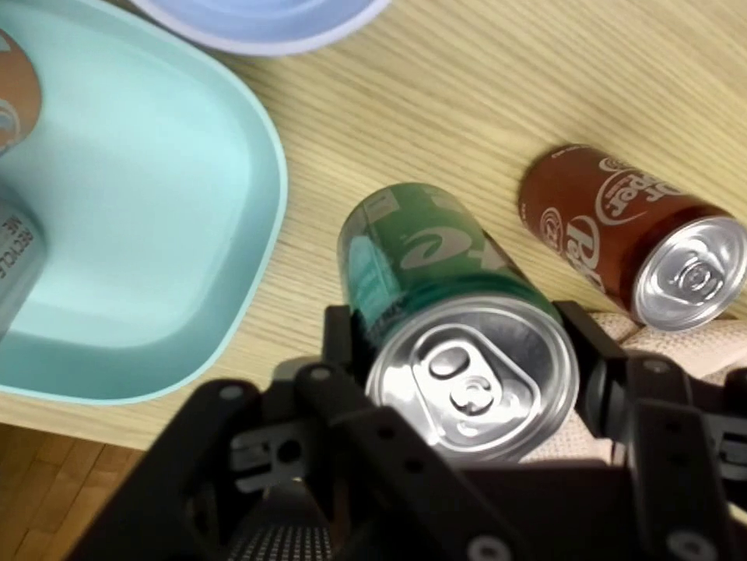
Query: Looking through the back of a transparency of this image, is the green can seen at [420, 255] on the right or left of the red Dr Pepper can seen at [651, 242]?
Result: Right
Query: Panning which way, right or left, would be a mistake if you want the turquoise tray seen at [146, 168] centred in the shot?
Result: Right
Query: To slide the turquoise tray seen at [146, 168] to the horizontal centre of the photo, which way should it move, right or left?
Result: Right
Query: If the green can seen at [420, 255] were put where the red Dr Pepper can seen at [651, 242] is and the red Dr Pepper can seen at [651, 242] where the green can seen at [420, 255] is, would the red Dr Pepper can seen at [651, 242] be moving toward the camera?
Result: Yes
